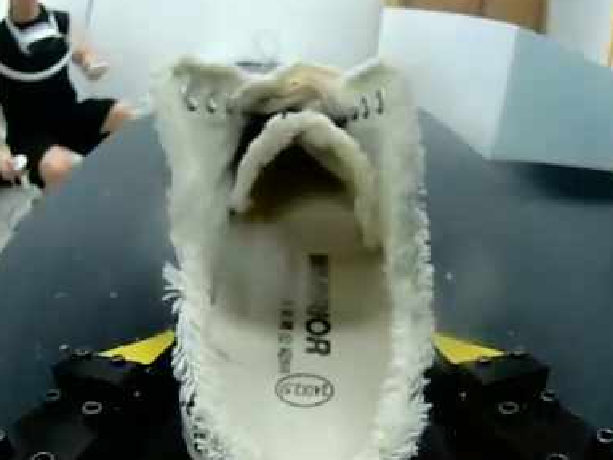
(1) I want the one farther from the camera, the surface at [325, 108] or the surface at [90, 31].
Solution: surface at [90, 31]
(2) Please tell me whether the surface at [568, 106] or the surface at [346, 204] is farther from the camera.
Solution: surface at [568, 106]
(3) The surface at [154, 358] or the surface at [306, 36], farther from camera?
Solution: surface at [306, 36]
